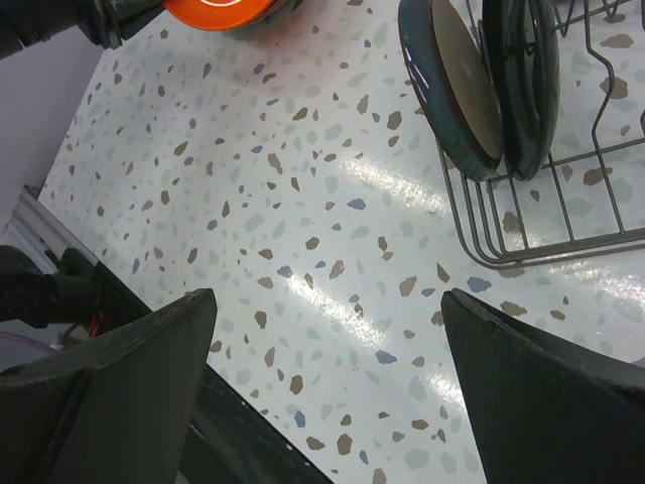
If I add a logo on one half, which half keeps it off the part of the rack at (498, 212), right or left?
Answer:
Left
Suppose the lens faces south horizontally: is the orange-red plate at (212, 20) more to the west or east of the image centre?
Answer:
East
